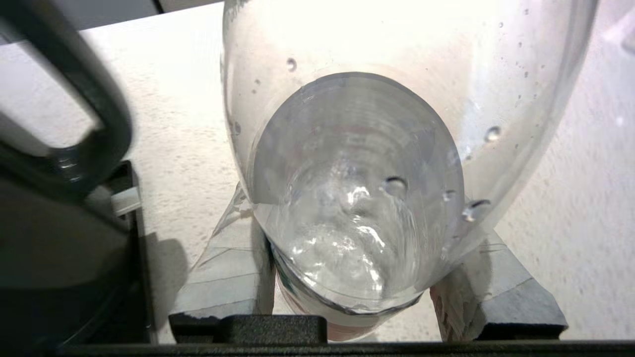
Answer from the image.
farther object (the spot at (137,181) | the spot at (88,311)): The spot at (137,181)
the spot at (217,101) camera range: 335 millimetres
distance between the spot at (137,181) and the spot at (88,311): 114 millimetres
straight-line distance the spot at (146,277) to the spot at (217,101): 184 millimetres
